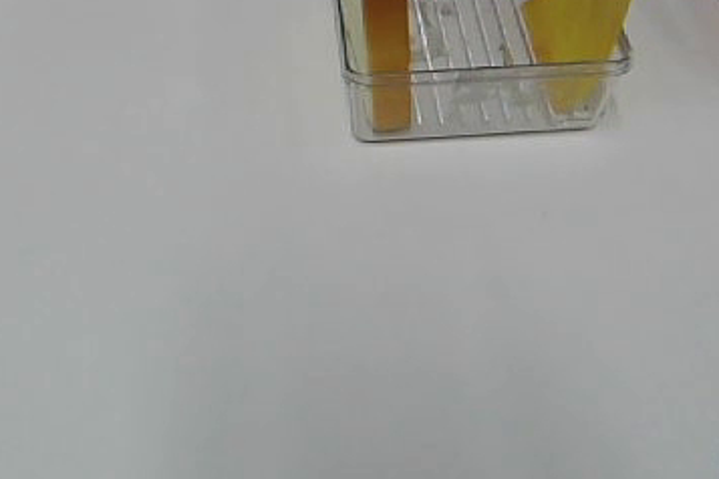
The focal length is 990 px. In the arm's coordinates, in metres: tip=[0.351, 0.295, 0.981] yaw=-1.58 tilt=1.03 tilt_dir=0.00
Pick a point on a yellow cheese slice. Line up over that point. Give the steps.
Yellow cheese slice: at (574, 15)
Spot straight below the gripper: below the image
Offset right in the image ≈ 0.123 m
Offset up in the image ≈ 0.319 m
Image right, in the arm's axes = (cos(yaw), sin(yaw)) = (cos(-1.58), sin(-1.58)) = (-0.009, -1.000)
Image up, in the arm's axes = (-sin(yaw), cos(yaw)) = (1.000, -0.009)
Move = offset right · image right + offset up · image up = 0.123 · (-0.009, -1.000) + 0.319 · (1.000, -0.009) = (0.318, -0.126) m
New position = tip + move = (0.351, 0.295) + (0.318, -0.126) = (0.669, 0.169) m
Length of the move = √(0.318² + (-0.126)²) = 0.342 m
Lined up to begin with (within 0.02 m)? 0.342 ≥ 0.02, so no
